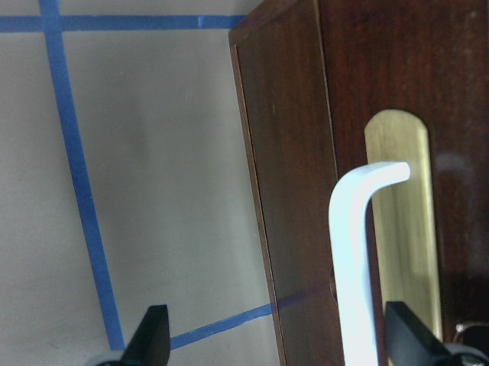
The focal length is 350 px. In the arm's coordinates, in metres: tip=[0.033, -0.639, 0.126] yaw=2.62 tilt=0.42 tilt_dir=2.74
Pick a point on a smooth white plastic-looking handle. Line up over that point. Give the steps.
Smooth white plastic-looking handle: pixel (353, 260)
Going straight down, the gripper lands at: (196, 249)
Gap right in the picture ≈ 0.016 m
Gap up in the picture ≈ 0.030 m, after correcting for the viewing angle (in raw pixels, the point is below the landing spot)
Picture right, in the arm's axes = (cos(yaw), sin(yaw)) = (cos(2.62), sin(2.62)) = (-0.867, 0.498)
Picture up, in the arm's axes = (-sin(yaw), cos(yaw)) = (-0.498, -0.867)
Move = gap right × picture right + gap up × picture up = 0.016 × (-0.867, 0.498) + 0.030 × (-0.498, -0.867) = (-0.029, -0.018) m
Target = tip + move = (0.033, -0.639) + (-0.029, -0.018) = (0.004, -0.657) m
Length of the move = √((-0.029)² + (-0.018)²) = 0.034 m
Lined up already (within 0.02 m)? 0.034 ≥ 0.02, so no
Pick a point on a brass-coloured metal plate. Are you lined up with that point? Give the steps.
Brass-coloured metal plate: pixel (405, 252)
Going straight down, the gripper lands at: (196, 249)
Gap right in the picture ≈ 0.044 m
Gap up in the picture ≈ 0.029 m
Picture right, in the arm's axes = (cos(yaw), sin(yaw)) = (cos(2.62), sin(2.62)) = (-0.867, 0.498)
Picture up, in the arm's axes = (-sin(yaw), cos(yaw)) = (-0.498, -0.867)
Move = gap right × picture right + gap up × picture up = 0.044 × (-0.867, 0.498) + 0.029 × (-0.498, -0.867) = (-0.053, -0.003) m
Target = tip + move = (0.033, -0.639) + (-0.053, -0.003) = (-0.020, -0.642) m
Length of the move = √((-0.053)² + (-0.003)²) = 0.053 m
Lined up (within 0.02 m)? 0.053 ≥ 0.02, so no
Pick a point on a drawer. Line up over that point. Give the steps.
Drawer: pixel (294, 191)
Going straight down, the gripper lands at: (196, 249)
Gap right in the picture ≈ 0.048 m
Gap up in the picture ≈ 0.047 m
Picture right, in the arm's axes = (cos(yaw), sin(yaw)) = (cos(2.62), sin(2.62)) = (-0.867, 0.498)
Picture up, in the arm's axes = (-sin(yaw), cos(yaw)) = (-0.498, -0.867)
Move = gap right × picture right + gap up × picture up = 0.048 × (-0.867, 0.498) + 0.047 × (-0.498, -0.867) = (-0.065, -0.017) m
Target = tip + move = (0.033, -0.639) + (-0.065, -0.017) = (-0.032, -0.656) m
Length of the move = √((-0.065)² + (-0.017)²) = 0.067 m
Lined up already (within 0.02 m)? 0.067 ≥ 0.02, so no
